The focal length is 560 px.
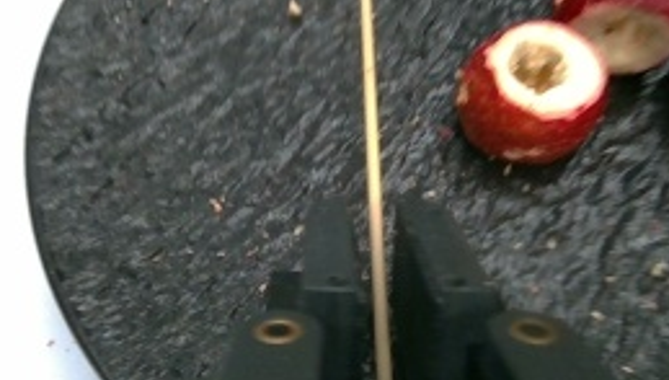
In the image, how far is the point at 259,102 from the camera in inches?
5.45

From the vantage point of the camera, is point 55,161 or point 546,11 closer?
point 55,161

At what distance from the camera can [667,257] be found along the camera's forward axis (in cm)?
11.9

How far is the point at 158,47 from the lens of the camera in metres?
0.14

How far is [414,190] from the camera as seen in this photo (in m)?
0.13

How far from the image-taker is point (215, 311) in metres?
0.11

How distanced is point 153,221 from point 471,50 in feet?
0.30

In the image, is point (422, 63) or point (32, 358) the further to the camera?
point (422, 63)

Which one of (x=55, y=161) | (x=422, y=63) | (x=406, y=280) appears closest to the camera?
(x=406, y=280)

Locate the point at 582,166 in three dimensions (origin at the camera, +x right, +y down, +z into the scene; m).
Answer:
(0.057, -0.005, 0.131)

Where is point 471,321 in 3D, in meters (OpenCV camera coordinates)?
(0.017, 0.017, 0.071)

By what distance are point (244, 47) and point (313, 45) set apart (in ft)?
0.06

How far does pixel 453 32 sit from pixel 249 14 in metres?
0.05

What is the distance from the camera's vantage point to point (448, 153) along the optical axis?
134 mm

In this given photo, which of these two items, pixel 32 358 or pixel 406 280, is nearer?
pixel 406 280

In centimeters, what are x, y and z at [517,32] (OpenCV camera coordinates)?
(4.0, -3.4, 12.5)

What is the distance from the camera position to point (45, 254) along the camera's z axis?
110 millimetres

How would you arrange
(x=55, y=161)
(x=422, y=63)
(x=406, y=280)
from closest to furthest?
(x=406, y=280) → (x=55, y=161) → (x=422, y=63)

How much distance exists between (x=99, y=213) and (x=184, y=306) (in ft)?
0.09

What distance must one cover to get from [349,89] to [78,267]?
7.6 cm

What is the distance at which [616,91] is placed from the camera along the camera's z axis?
5.52 inches

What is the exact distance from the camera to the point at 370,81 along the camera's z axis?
14.2cm

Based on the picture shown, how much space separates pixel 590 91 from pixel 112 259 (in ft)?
0.34
